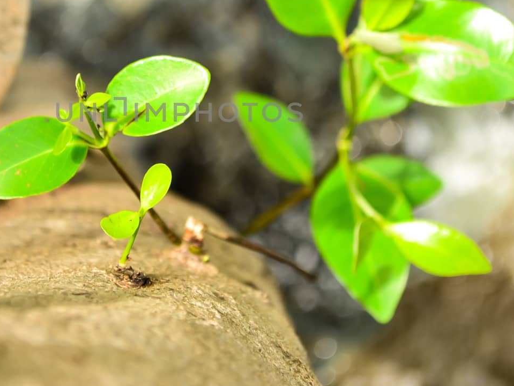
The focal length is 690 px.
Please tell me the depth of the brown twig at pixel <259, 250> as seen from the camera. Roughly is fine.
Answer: ~26 centimetres
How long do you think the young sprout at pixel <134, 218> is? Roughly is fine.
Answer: ~3 centimetres
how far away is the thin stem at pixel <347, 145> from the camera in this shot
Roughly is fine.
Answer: ~27 centimetres
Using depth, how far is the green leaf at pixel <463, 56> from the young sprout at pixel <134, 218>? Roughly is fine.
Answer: ~12 centimetres
